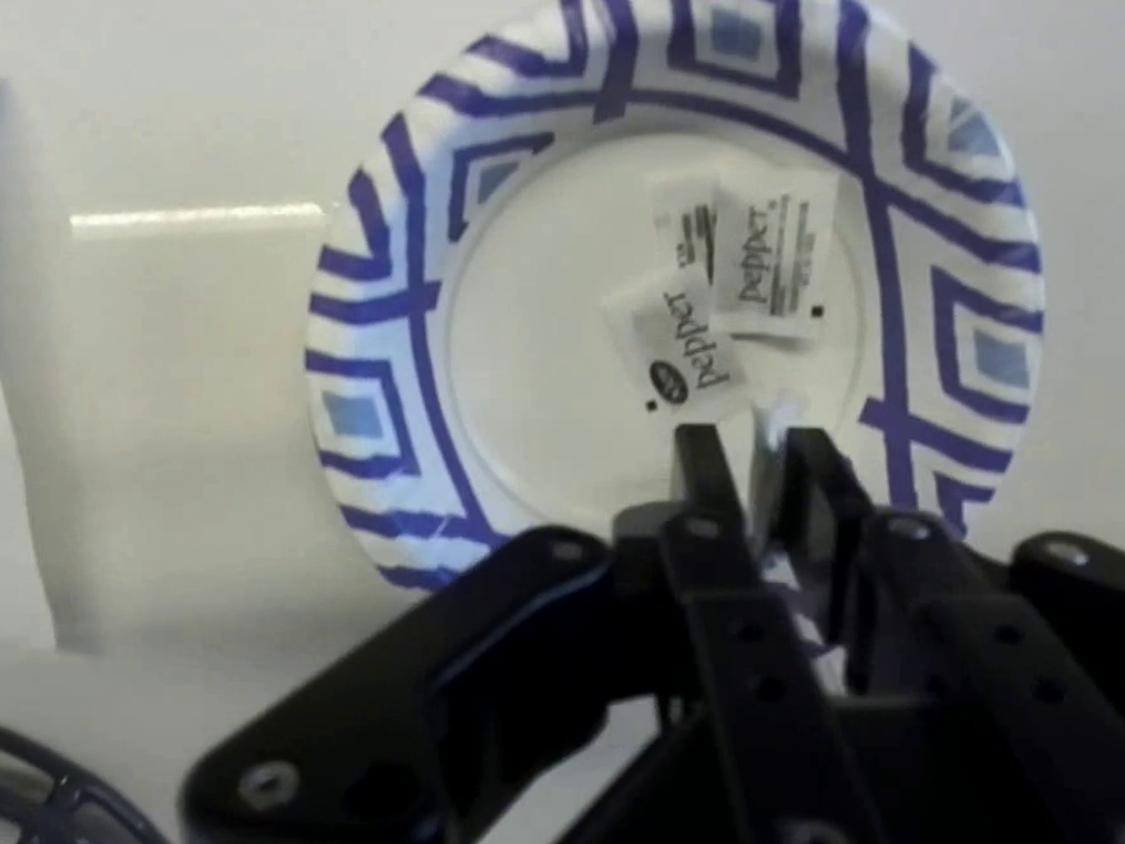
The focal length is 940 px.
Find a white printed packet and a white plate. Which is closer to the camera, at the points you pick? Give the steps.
White printed packet: pixel (677, 351), depth ≈ 21.9 cm
White plate: pixel (689, 65), depth ≈ 18.0 cm
Depths: 18.0 < 21.9
Closer: white plate
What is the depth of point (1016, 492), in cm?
24.7
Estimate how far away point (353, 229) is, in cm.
17.1
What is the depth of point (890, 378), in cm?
21.9
